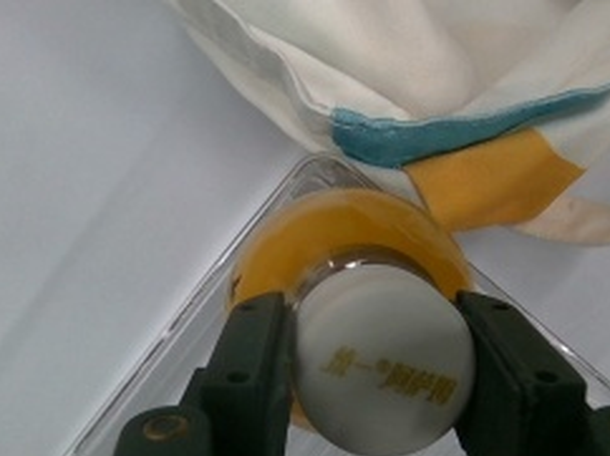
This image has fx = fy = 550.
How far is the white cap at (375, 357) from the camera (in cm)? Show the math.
Physical span ≈ 2.8 cm
Opposite edges: (296, 357), (472, 357)
Span in pixels = 472 − 296 = 176 px
Depth = focal length × physical span ÷ span in pixels = 550 × 2.8 ÷ 176 = 8.8 cm
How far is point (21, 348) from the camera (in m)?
0.251
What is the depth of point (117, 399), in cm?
25.8
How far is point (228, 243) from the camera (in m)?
0.249
